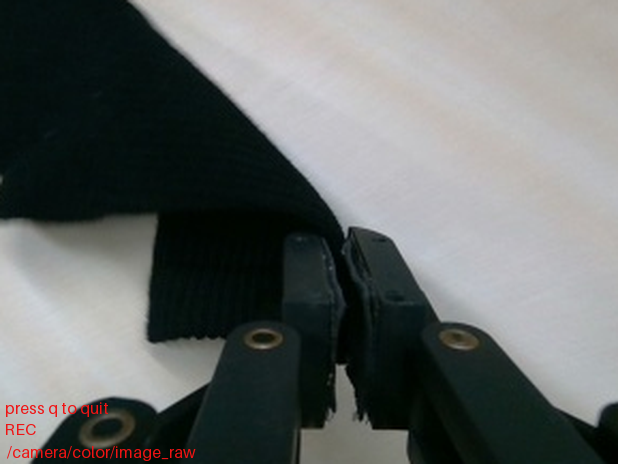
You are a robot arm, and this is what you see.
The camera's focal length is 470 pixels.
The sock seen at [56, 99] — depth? Maybe 15.9cm.
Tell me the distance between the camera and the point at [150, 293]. The camera is 12.7cm from the point at [150, 293].
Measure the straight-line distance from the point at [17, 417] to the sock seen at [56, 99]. ~10.4cm
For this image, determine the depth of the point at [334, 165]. Close to 15.2cm.
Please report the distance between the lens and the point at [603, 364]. About 13.1cm from the camera.
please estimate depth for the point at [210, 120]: I'd estimate 14.8cm.
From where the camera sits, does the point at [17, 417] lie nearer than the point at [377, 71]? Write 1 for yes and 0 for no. 1
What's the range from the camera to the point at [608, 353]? I'd say 13.2cm.
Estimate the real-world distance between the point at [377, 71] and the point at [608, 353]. I get 11.3cm.
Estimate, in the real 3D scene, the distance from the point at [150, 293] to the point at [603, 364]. About 12.7cm.
